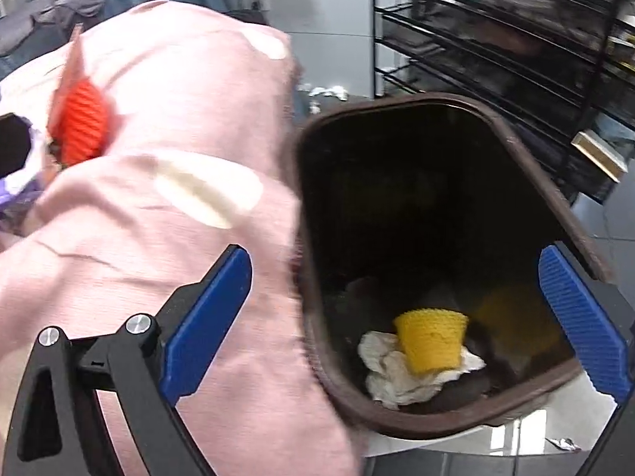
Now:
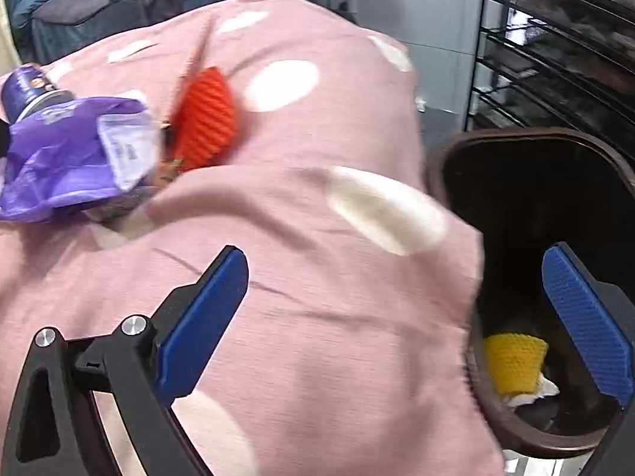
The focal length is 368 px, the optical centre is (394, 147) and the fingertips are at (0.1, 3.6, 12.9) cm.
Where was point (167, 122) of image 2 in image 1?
[51, 133]
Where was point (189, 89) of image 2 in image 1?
[64, 101]
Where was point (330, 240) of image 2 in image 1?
[147, 216]
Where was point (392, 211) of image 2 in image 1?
[206, 186]
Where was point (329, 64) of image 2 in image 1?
[191, 60]
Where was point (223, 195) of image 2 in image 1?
[77, 187]
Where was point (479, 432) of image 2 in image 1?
[312, 405]
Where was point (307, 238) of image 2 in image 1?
[129, 215]
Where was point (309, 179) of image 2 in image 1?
[138, 164]
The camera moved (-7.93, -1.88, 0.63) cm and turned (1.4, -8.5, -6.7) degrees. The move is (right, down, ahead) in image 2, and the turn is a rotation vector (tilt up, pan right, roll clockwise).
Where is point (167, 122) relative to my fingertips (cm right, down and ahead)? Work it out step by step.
Same point in image 1: (51, 133)
Lens distortion: too large to triangulate
Depth: about 24.1 cm
Right of the camera: about -17.4 cm
Down from the camera: about -1.9 cm
Offset = (right, down, depth) - fingertips = (-17.4, -1.9, 24.1) - (0.1, 3.6, 12.9) = (-17.5, -5.5, 11.2) cm
If I closed now, would that point be between the fingertips? no
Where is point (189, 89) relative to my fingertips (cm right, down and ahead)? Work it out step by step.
Same point in image 1: (64, 101)
Lens distortion: too large to triangulate
Depth: about 24.3 cm
Right of the camera: about -15.5 cm
Down from the camera: about -4.3 cm
Offset = (right, down, depth) - fingertips = (-15.5, -4.3, 24.3) - (0.1, 3.6, 12.9) = (-15.6, -7.9, 11.4) cm
If I closed now, would that point be between the fingertips? no
